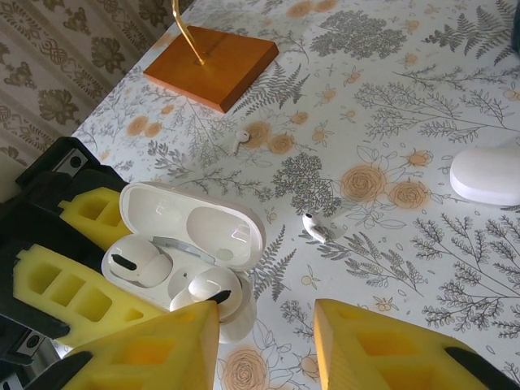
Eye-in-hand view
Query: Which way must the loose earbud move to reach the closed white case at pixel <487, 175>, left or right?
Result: right
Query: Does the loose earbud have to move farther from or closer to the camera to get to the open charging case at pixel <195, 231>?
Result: closer
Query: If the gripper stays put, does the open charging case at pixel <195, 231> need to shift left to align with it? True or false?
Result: false
